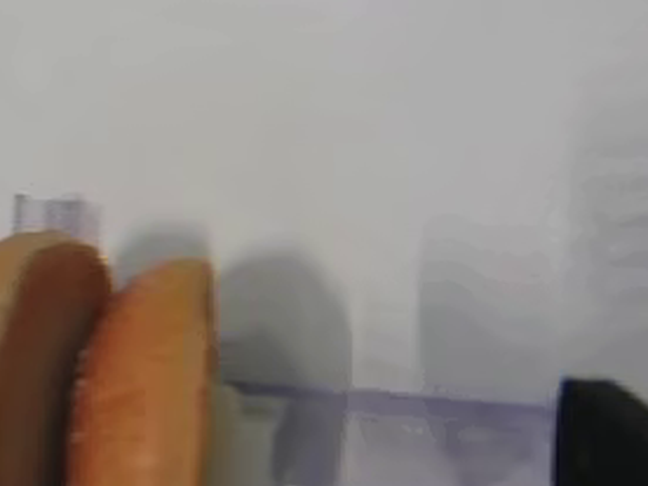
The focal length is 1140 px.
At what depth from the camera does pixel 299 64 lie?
321 millimetres

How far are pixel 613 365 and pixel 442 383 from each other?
0.045 m

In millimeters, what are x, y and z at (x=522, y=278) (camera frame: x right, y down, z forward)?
(53, 9, 312)

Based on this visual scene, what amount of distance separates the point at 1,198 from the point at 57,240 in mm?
81

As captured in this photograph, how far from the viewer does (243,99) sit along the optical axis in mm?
322

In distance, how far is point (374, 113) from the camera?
0.318 metres

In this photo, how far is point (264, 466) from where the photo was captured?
0.923ft

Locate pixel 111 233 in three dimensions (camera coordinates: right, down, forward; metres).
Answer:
(-0.061, -0.003, 0.324)

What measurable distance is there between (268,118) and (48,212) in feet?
0.227

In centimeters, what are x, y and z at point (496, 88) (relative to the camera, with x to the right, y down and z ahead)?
(4.7, -4.2, 31.5)

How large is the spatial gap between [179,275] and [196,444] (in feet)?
0.137

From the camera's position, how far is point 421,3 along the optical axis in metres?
0.318

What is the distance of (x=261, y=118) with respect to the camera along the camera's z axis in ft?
1.053

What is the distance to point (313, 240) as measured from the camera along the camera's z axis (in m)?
0.318

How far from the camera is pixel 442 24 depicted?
0.318m

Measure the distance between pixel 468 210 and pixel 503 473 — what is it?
7.1cm

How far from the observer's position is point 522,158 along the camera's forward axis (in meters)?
0.314

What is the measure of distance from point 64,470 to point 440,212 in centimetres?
12.3
